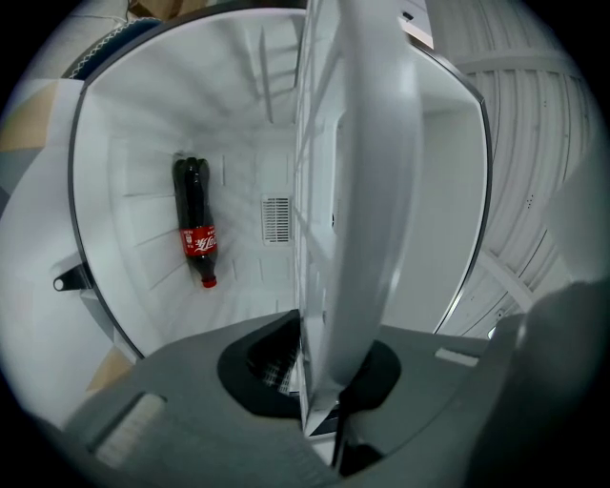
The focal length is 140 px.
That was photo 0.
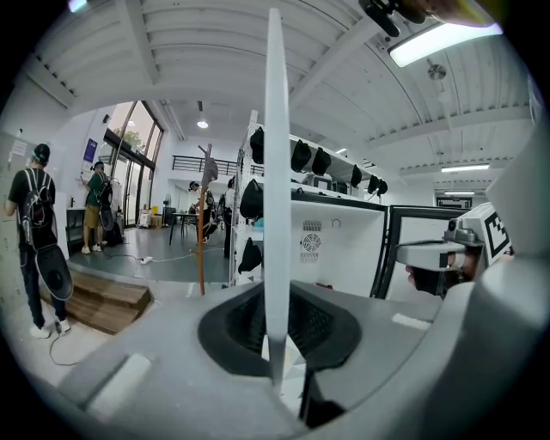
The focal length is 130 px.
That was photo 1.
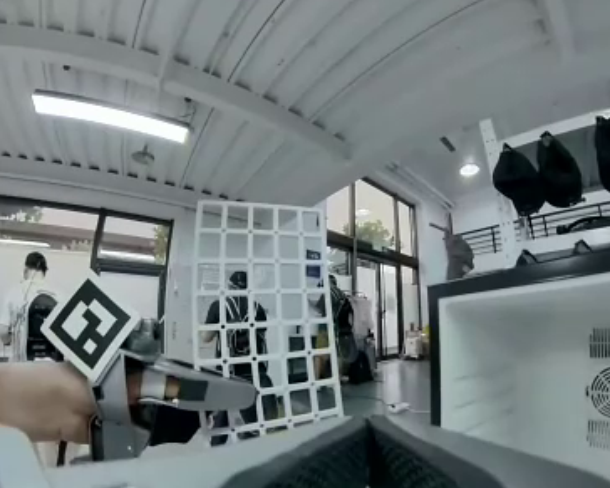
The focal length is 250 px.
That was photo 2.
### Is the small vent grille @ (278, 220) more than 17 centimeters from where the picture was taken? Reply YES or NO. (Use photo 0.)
YES.

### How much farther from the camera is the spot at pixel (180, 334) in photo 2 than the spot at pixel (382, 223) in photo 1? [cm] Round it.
230

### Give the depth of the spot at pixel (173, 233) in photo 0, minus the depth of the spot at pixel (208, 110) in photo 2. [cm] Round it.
-198

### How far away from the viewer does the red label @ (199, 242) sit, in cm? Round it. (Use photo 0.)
22

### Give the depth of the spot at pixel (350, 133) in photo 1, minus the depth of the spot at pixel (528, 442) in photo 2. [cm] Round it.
188

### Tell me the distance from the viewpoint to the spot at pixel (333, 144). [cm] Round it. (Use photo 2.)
233

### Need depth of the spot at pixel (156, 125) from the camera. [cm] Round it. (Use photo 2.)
184

